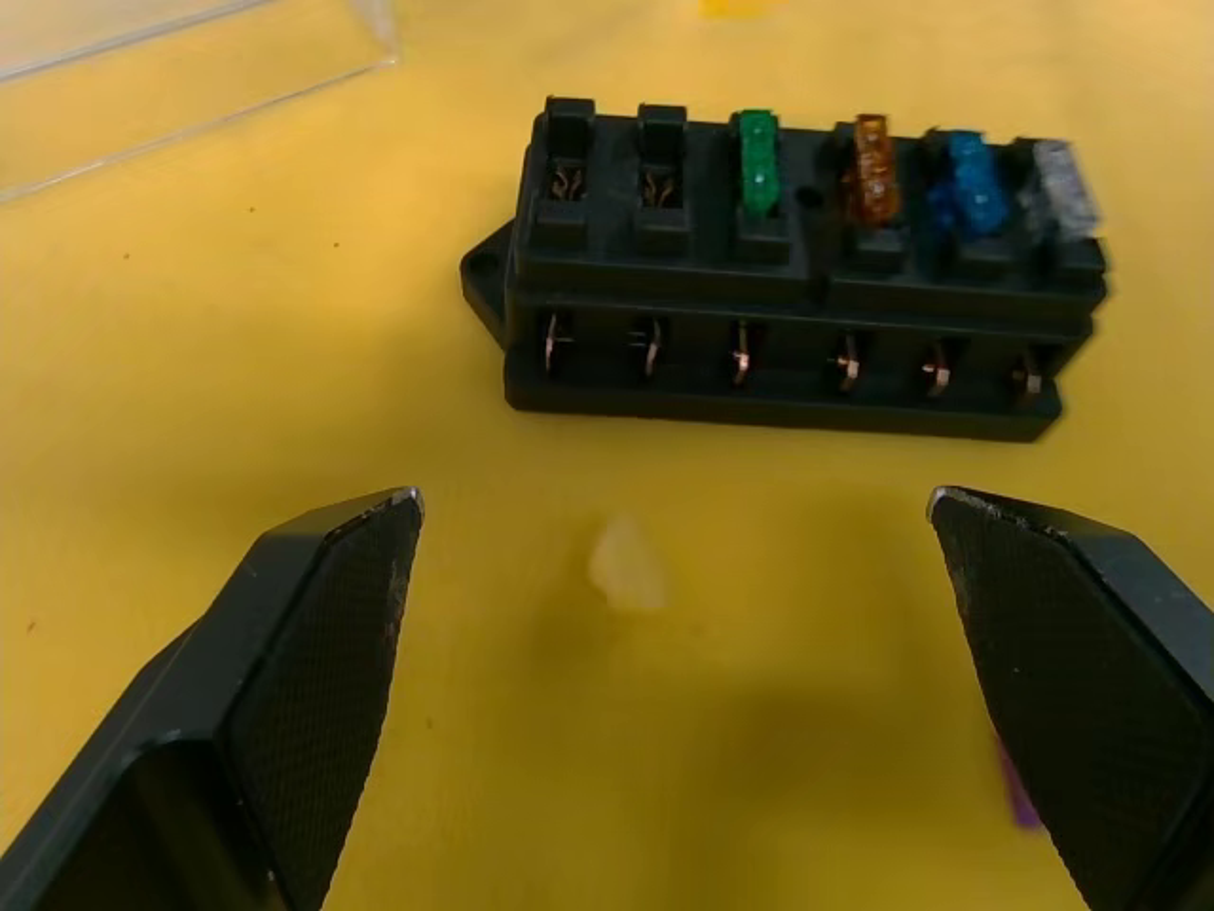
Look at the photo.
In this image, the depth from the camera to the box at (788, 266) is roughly 11.0 cm.
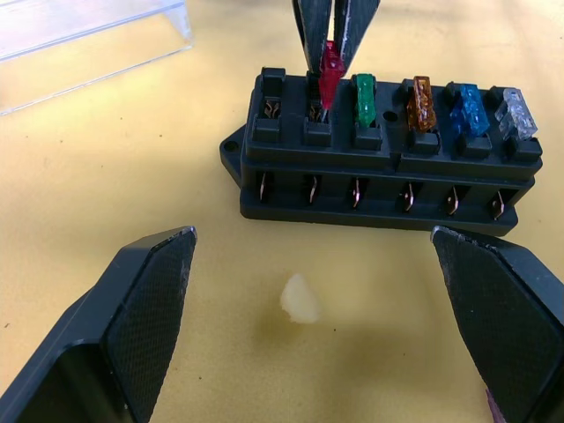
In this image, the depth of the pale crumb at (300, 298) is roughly 11.1 cm.
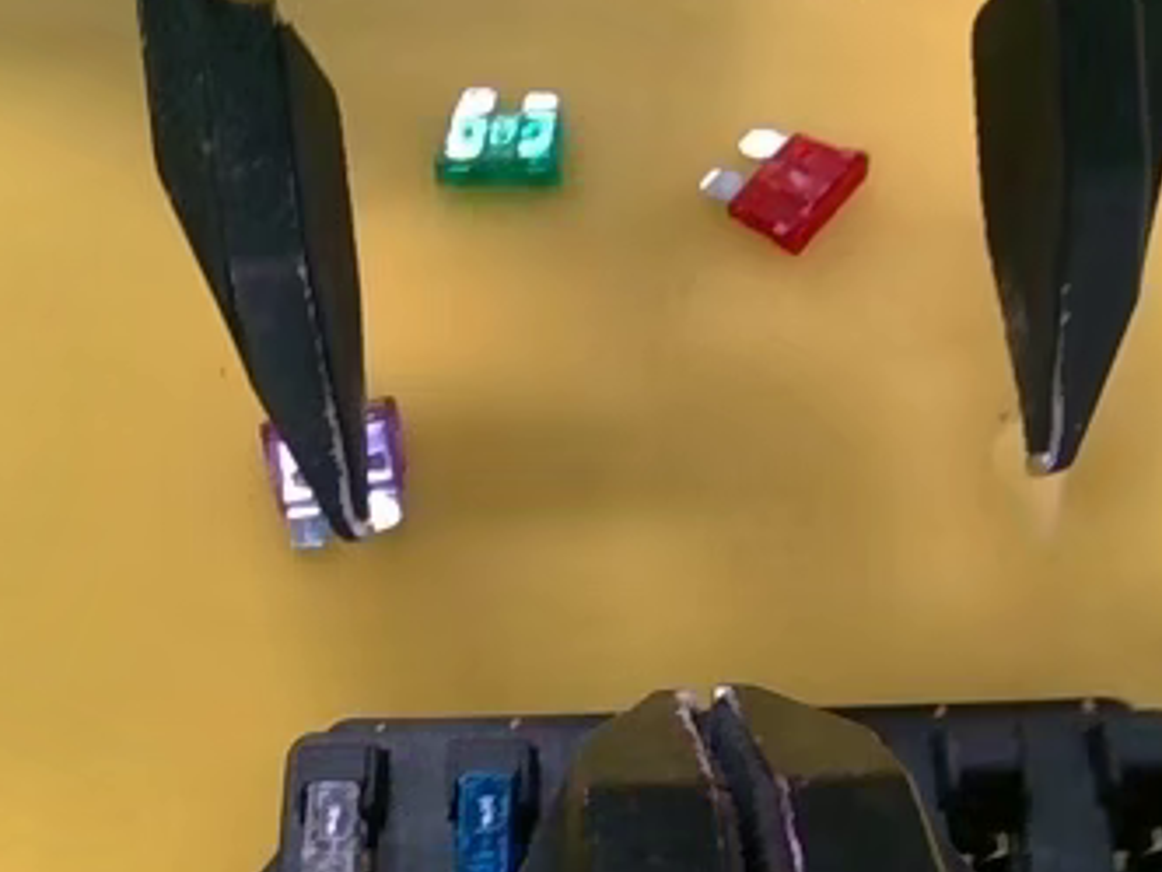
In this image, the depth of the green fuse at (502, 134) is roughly 20.3 cm.
